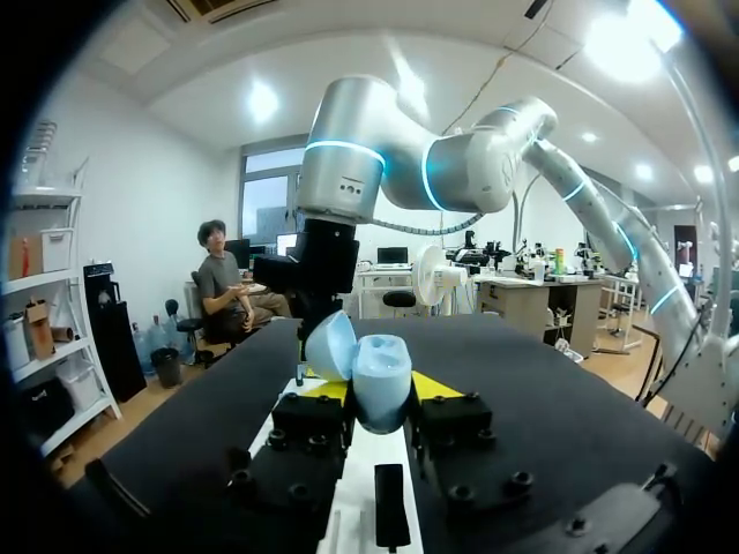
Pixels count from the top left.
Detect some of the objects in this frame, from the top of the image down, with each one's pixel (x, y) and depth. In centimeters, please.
1. black computer monitor: [240, 249], 239.7 cm
2. black computer monitor: [394, 255], 253.1 cm
3. white electric fan: [434, 279], 121.2 cm
4. black stool: [394, 299], 205.2 cm
5. wooden desk: [522, 304], 135.6 cm
6. black stool: [189, 327], 157.0 cm
7. black office chair: [211, 336], 147.3 cm

